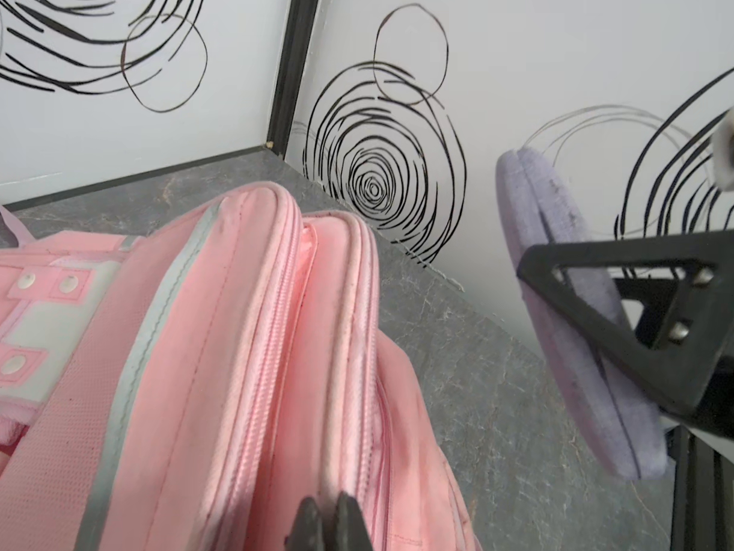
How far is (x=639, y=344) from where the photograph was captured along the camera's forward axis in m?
0.17

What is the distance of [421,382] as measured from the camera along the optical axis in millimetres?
448

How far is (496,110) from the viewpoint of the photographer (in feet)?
1.77

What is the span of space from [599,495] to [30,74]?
28.41 inches

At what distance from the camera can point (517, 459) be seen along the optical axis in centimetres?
42.2

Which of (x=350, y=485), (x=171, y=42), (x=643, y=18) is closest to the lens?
(x=350, y=485)

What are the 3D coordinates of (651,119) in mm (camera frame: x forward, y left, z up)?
(458, -297, 153)

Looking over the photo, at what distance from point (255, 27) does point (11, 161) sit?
36.7 cm

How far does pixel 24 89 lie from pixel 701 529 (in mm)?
832

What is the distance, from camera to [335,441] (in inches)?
3.92

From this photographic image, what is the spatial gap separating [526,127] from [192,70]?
0.45 meters

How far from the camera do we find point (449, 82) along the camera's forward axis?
56.0 centimetres

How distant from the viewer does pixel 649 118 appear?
0.46 m

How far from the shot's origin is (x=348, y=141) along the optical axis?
0.68 metres

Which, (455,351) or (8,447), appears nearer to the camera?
(8,447)

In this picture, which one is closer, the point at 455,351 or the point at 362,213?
the point at 455,351

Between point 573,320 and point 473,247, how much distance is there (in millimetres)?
448

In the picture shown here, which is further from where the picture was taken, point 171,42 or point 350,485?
point 171,42

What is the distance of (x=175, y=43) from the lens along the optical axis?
0.51m

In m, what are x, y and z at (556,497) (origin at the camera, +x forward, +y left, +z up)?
(0.408, -0.183, -0.203)

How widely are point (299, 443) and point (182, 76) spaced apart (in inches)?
22.87

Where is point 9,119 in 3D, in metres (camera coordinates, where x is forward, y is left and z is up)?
(0.404, 0.390, 0.159)

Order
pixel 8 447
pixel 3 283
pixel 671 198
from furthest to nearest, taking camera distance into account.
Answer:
pixel 671 198 > pixel 3 283 > pixel 8 447
